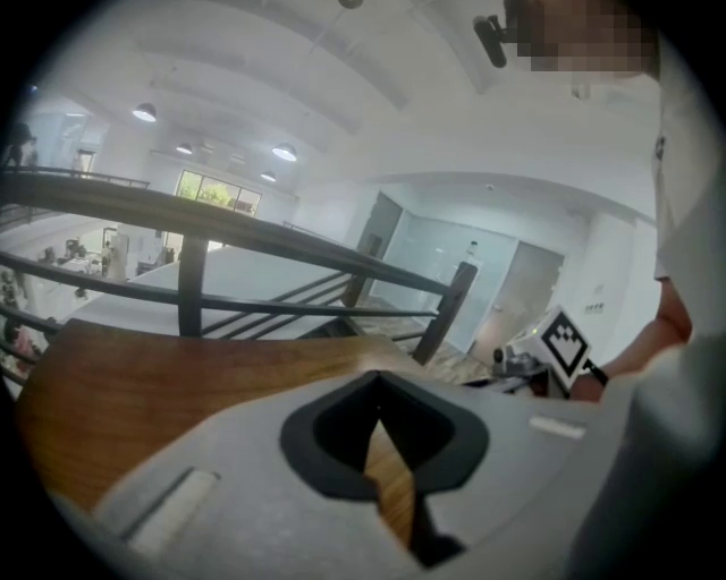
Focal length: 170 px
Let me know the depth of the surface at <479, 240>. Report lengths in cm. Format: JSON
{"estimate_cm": 355.2}
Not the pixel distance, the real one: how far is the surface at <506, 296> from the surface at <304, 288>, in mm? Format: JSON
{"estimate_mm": 3931}
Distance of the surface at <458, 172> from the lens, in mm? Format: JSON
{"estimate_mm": 1735}
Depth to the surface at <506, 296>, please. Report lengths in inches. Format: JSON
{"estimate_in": 125.0}
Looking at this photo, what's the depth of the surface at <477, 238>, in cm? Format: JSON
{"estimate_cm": 358.7}
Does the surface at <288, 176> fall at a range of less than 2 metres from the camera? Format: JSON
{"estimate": false}
